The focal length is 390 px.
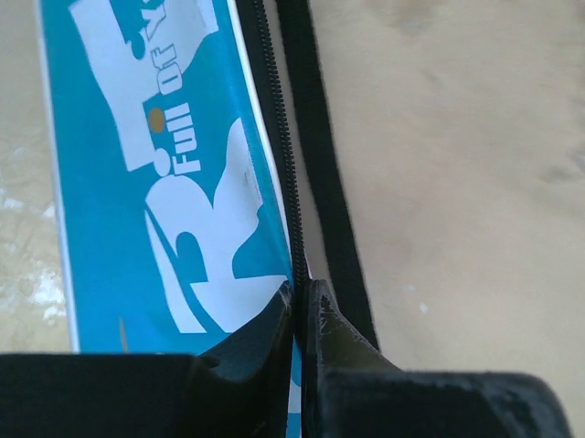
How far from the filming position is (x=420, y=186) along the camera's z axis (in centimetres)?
28.3

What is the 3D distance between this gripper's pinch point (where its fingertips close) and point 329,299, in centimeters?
2.4

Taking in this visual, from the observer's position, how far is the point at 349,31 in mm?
264

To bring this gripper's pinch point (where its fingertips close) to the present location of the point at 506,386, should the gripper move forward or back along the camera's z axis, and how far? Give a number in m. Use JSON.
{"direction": "back", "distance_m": 0.116}

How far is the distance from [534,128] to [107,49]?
296mm

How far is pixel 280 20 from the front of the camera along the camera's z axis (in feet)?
0.85

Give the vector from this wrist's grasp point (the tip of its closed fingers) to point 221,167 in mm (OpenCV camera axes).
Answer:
(-37, -49, 29)

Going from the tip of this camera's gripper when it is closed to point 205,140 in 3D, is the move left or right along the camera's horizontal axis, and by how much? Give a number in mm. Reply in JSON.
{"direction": "left", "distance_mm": 46}

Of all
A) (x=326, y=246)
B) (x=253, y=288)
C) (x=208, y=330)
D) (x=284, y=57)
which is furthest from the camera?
(x=326, y=246)

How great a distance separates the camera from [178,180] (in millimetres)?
201

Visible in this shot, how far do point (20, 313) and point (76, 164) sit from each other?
4.15 inches

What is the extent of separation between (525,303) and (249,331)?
29.4 cm

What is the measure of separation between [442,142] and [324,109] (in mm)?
92

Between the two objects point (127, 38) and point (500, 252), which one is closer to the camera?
point (127, 38)

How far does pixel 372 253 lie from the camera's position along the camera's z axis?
28.6 centimetres

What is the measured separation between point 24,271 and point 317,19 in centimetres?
25.0

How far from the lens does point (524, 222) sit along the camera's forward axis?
0.973 feet

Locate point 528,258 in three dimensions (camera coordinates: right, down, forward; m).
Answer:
(0.192, 0.032, 0.301)

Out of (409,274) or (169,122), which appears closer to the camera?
(169,122)

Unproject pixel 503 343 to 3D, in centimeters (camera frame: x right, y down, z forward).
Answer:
(17.5, 10.4, 30.9)

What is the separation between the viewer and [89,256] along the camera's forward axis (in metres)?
0.25

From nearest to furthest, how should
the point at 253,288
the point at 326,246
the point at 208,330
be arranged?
the point at 253,288 → the point at 208,330 → the point at 326,246

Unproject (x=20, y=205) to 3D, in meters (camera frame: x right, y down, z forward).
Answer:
(-0.168, -0.008, 0.258)

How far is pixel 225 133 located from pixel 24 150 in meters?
0.16

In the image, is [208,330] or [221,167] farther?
[208,330]

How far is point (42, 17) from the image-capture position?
0.24 m

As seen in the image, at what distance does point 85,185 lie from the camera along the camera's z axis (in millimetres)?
247
